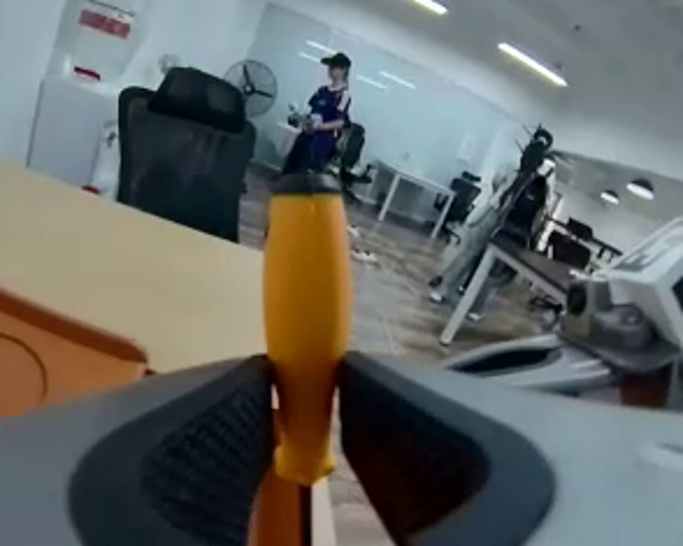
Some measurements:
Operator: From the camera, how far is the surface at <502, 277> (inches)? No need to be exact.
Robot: 96 inches
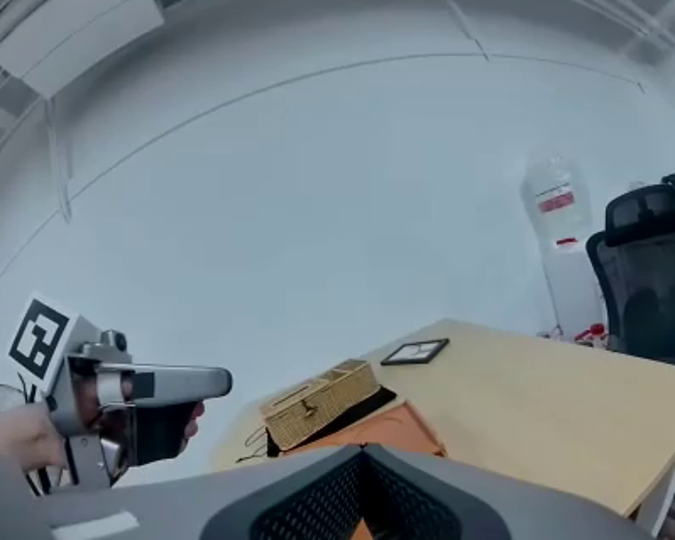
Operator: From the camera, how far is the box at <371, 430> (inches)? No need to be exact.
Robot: 14 inches
